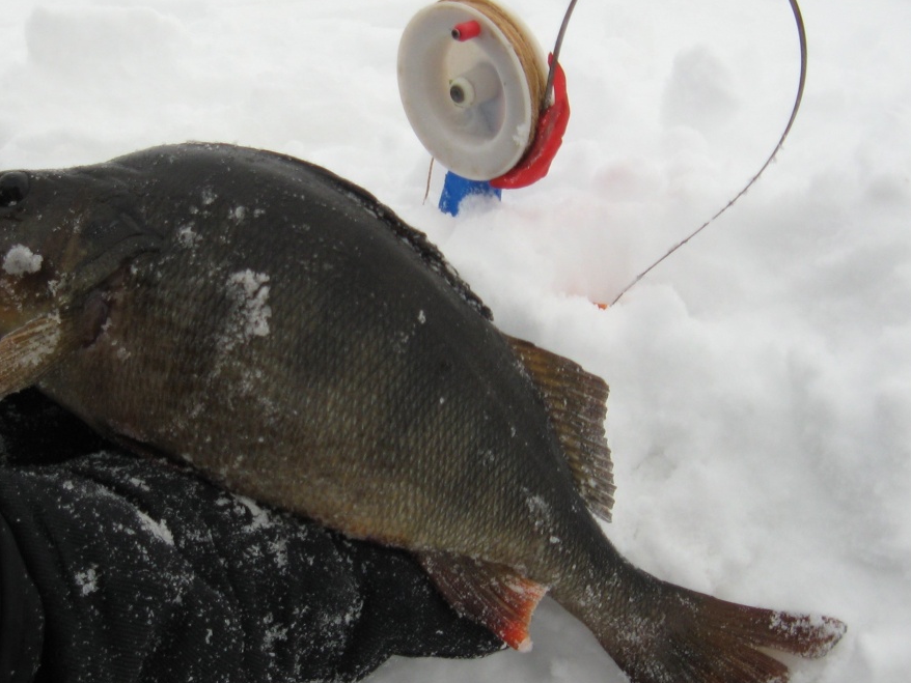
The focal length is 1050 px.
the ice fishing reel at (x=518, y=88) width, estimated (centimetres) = 15.5
